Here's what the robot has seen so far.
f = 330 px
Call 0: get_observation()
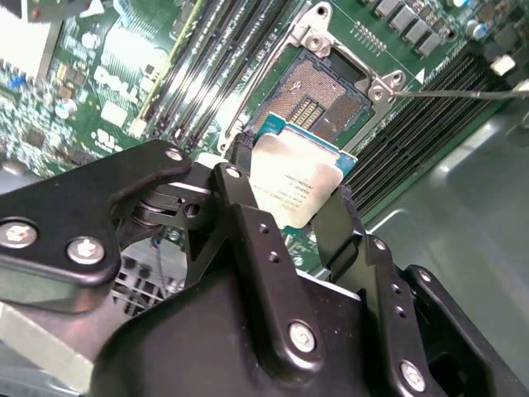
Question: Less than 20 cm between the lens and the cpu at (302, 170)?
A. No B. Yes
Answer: B

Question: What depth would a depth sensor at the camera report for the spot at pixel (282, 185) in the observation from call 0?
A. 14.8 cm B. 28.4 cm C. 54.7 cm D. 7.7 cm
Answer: A

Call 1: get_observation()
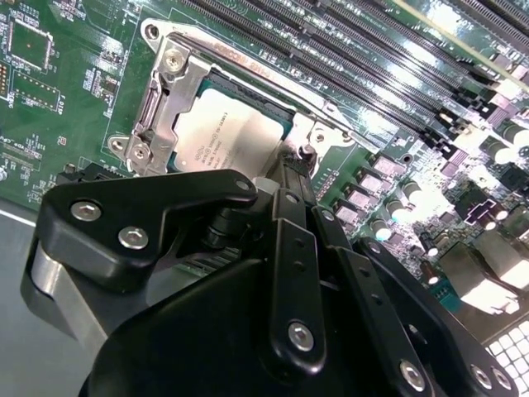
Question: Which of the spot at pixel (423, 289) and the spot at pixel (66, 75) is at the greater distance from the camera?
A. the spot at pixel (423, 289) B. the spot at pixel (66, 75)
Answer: B

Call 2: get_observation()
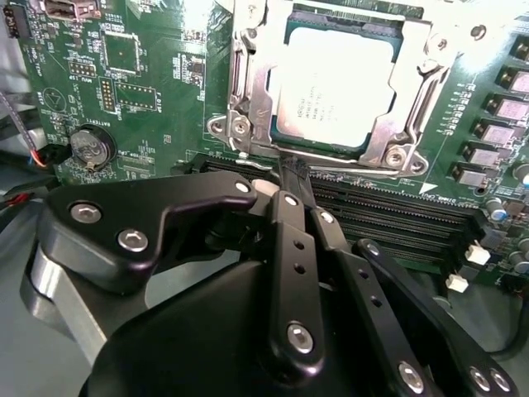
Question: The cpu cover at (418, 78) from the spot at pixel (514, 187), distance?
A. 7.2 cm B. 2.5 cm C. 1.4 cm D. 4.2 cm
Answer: A

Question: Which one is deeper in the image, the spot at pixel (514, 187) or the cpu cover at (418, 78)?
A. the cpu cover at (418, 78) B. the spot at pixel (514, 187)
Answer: B

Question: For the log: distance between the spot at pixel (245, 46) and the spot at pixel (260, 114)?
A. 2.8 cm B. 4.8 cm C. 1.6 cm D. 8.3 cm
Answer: A

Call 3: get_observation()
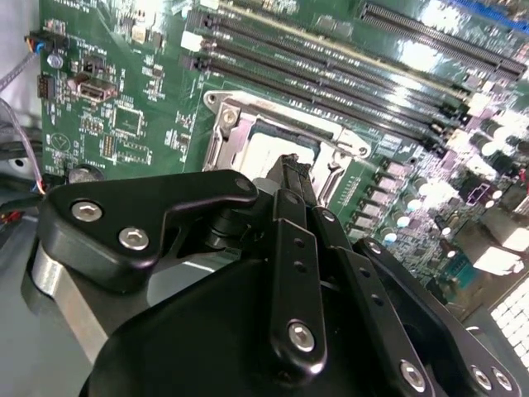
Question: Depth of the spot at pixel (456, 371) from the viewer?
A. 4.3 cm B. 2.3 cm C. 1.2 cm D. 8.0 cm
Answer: D

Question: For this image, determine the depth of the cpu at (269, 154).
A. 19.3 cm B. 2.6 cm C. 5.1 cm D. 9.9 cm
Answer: A

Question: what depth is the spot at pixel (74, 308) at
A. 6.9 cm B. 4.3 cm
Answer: A

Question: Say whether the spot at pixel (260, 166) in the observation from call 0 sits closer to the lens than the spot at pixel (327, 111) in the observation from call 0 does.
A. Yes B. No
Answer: A

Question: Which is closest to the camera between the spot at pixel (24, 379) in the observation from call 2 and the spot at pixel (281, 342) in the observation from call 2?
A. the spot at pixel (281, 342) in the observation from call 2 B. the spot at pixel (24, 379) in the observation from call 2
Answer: A

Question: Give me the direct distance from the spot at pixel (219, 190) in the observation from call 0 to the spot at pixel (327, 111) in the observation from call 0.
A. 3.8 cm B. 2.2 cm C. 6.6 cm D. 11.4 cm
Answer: D

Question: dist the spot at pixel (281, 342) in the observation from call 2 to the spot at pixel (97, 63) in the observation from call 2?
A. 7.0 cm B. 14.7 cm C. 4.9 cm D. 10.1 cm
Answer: B

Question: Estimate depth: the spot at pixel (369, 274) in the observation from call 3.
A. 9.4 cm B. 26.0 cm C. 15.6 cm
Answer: A

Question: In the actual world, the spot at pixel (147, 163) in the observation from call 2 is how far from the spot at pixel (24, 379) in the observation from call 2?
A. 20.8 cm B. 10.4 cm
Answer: B

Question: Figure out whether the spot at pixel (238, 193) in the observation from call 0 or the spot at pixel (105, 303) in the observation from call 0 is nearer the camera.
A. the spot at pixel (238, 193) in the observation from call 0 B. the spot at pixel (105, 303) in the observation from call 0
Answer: B

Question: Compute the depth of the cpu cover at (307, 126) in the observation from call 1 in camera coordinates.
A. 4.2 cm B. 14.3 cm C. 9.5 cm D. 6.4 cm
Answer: B

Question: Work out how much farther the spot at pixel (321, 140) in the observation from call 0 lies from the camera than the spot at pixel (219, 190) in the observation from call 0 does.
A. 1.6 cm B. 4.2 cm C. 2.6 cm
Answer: B

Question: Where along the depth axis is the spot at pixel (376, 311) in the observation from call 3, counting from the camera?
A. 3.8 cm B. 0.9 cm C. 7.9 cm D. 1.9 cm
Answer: C

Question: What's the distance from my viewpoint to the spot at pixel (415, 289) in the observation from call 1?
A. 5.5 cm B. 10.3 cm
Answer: B

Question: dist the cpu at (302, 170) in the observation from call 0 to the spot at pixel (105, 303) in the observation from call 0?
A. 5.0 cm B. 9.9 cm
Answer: B

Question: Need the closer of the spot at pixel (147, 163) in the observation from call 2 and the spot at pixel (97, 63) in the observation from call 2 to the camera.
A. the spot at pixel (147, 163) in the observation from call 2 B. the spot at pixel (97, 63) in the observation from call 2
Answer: B

